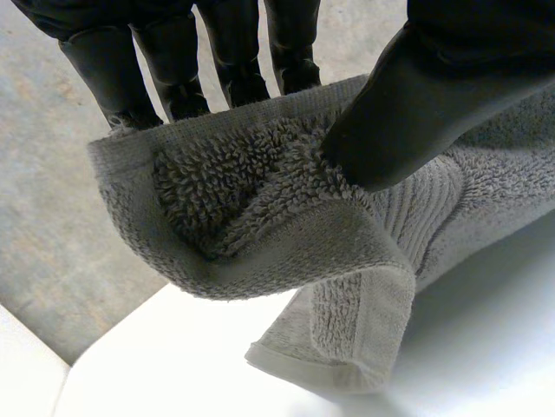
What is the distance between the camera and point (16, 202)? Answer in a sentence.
The depth is 601 mm.
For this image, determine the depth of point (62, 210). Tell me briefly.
627 mm or so.
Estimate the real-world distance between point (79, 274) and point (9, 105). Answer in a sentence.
It comes to 323 mm.
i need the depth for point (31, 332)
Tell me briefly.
Maybe 619 mm.
